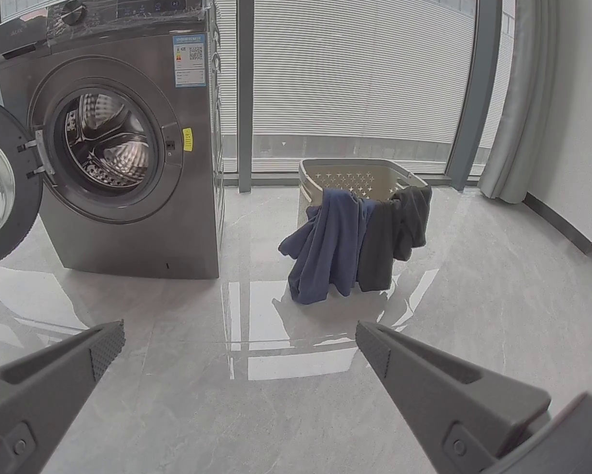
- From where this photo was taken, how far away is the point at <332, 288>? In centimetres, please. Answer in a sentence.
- The distance from the camera to the point at <332, 288> is 86.4 centimetres.
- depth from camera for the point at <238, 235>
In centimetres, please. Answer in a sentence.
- Looking through the camera, the point at <238, 235> is about 103.7 centimetres away.
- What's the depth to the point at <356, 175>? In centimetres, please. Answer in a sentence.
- Measured from the camera, the point at <356, 175> is 92.3 centimetres away.
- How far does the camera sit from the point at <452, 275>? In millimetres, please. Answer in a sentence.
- From where the picture was taken, the point at <452, 275> is about 988 millimetres away.
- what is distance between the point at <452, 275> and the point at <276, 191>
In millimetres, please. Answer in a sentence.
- distance from the point at <452, 275> to the point at <276, 191> is roughly 949 millimetres
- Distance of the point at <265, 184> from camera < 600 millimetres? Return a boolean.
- False
